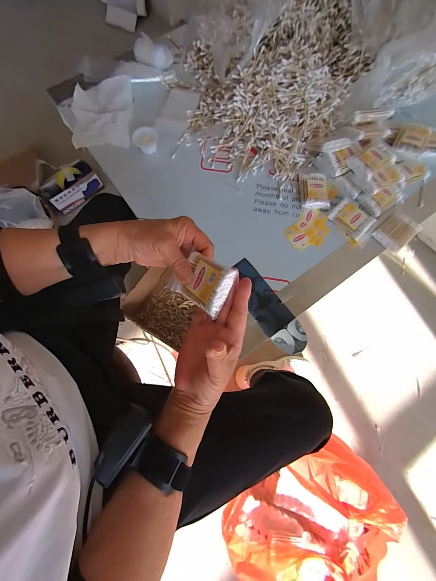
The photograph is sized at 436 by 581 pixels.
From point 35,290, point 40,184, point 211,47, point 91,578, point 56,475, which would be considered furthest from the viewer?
point 40,184

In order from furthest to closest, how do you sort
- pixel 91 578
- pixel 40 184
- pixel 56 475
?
pixel 40 184, pixel 91 578, pixel 56 475

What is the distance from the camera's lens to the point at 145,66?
57.9cm

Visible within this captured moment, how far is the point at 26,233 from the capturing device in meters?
0.271

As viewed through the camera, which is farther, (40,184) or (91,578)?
(40,184)

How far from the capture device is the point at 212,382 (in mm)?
252

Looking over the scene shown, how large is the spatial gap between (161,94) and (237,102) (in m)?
0.220

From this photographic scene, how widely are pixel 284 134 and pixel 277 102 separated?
0.203 ft

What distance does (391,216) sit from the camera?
474 mm

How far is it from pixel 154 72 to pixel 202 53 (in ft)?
0.392

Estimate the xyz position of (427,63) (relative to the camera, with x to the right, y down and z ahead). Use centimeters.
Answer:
(41.1, -44.6, 47.4)

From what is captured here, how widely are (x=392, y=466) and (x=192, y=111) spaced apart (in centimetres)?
116.6

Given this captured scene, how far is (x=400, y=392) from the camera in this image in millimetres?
809

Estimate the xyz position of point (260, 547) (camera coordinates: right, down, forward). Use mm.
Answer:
(88, 539, 507)

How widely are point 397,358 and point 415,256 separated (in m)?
0.409

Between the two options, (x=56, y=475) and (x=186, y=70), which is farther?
(x=186, y=70)

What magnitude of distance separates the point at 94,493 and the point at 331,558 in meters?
0.519

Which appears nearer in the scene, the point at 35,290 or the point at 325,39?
the point at 35,290

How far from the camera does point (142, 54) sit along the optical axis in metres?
0.586

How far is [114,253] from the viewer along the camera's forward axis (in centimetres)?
30.7

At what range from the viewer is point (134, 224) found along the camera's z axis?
0.301 m

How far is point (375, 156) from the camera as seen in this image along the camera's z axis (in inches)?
18.37

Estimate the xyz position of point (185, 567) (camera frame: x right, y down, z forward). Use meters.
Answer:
(-0.096, 0.813, 0.710)
